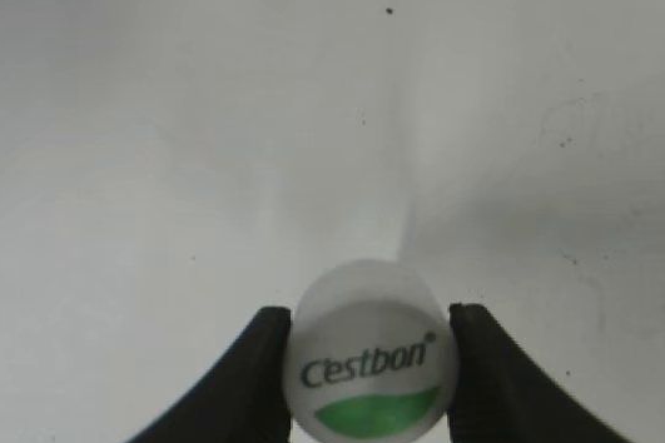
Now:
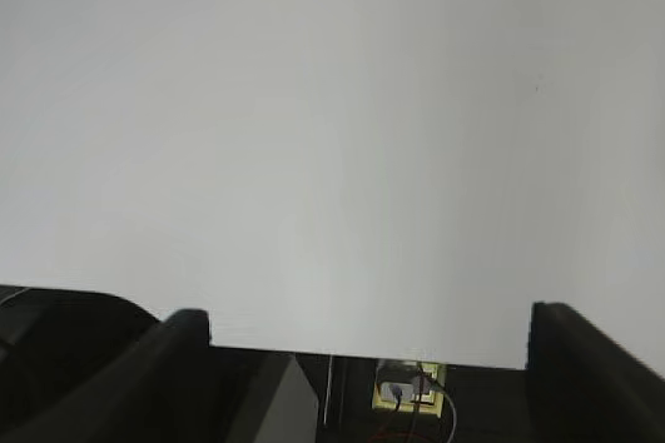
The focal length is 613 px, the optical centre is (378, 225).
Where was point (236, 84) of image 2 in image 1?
out of view
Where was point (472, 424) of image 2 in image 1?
out of view
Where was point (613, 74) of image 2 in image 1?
out of view
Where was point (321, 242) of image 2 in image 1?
out of view
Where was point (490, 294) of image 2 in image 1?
out of view
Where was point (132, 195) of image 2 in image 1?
out of view
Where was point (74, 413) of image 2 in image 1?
on the gripper
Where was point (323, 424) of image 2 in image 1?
out of view
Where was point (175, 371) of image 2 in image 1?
on the gripper
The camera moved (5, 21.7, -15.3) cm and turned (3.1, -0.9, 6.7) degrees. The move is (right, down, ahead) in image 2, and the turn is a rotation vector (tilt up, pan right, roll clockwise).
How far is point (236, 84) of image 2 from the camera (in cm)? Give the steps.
Same point in image 1: out of view, so can't triangulate
Depth ≈ 31.4 cm
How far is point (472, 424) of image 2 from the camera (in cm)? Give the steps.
Same point in image 1: out of view, so can't triangulate
Depth ≈ 105.1 cm
